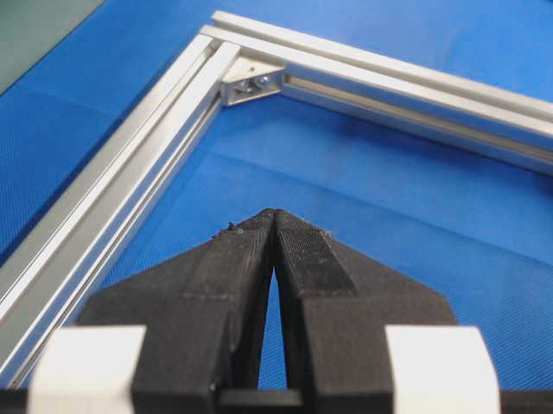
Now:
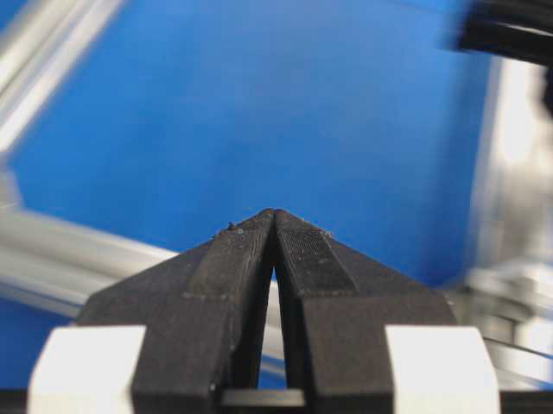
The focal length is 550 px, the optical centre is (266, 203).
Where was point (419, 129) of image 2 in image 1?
out of view
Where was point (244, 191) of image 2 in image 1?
out of view
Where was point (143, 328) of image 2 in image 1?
on the gripper
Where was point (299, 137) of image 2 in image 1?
out of view
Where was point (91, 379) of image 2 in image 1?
on the gripper
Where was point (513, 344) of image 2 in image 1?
out of view
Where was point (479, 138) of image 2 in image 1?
out of view
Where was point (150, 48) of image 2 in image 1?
hidden
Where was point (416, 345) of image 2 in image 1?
on the gripper
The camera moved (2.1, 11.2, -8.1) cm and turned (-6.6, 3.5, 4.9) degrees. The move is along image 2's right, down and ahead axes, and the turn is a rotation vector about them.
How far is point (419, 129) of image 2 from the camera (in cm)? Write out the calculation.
In image 1: out of view, so can't triangulate
Estimated depth ≈ 30.5 cm
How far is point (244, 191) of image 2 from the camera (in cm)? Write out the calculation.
In image 1: out of view, so can't triangulate
Estimated depth ≈ 27.8 cm
